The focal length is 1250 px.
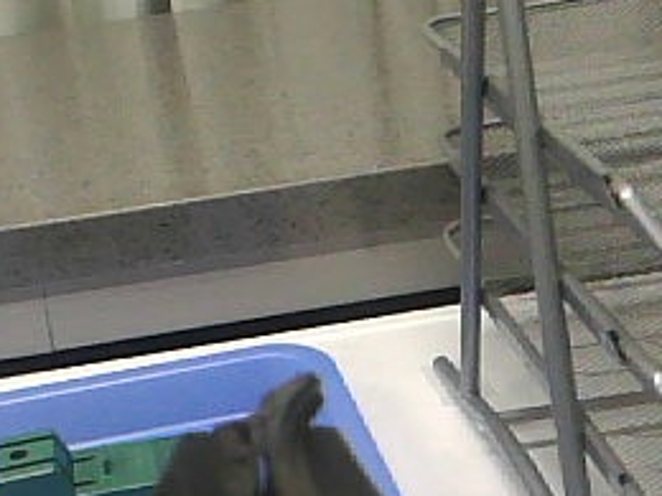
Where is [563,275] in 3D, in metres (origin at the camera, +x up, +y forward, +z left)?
(-0.010, 0.478, -0.088)

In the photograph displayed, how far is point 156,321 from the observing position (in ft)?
2.515

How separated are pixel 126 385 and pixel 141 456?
0.084 m

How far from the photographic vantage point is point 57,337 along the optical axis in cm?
75.7

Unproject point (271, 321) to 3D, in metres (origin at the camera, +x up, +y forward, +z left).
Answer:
(-0.046, 0.783, 0.038)

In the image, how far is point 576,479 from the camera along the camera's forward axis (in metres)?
0.494

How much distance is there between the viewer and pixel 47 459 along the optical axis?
56.2 cm

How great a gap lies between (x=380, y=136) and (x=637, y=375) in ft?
1.342

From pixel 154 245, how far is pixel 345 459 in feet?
2.107

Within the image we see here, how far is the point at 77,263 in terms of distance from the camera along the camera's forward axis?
0.738 metres

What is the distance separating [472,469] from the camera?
0.616 m

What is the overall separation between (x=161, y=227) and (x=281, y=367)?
123 mm

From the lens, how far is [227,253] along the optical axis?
0.755 metres

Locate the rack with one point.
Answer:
(561, 214)

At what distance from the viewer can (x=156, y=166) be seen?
80.2 centimetres
